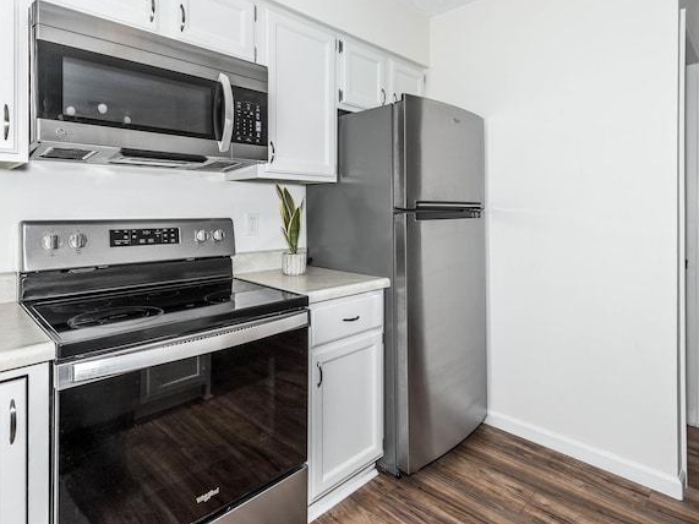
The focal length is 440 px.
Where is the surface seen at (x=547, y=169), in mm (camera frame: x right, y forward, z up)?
(1040, 2313, 484)

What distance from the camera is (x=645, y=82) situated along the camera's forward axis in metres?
1.99

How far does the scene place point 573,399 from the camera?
2.28m

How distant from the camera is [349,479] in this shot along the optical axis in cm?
195

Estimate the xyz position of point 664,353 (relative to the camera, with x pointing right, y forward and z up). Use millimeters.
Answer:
(1428, 1995, -415)

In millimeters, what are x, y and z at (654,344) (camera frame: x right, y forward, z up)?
(1402, 2022, -381)

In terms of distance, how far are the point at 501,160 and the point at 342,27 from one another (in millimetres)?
1111

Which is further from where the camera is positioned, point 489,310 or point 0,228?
point 489,310

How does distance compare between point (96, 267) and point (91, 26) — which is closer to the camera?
point (91, 26)

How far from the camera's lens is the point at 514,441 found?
7.96ft

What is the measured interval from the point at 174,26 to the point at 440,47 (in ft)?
5.59

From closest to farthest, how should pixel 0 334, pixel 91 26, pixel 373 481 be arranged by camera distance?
pixel 0 334
pixel 91 26
pixel 373 481

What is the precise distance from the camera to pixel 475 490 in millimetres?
1985

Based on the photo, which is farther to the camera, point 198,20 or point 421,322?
point 421,322

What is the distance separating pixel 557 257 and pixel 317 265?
4.16 ft

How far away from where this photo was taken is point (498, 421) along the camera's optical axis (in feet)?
8.42

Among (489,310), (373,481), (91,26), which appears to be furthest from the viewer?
(489,310)

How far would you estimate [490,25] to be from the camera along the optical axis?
251 centimetres

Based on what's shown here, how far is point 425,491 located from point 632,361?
3.79 ft

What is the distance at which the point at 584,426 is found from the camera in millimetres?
2240

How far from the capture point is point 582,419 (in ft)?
7.39

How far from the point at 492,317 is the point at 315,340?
1.29 m

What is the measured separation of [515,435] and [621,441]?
1.75ft
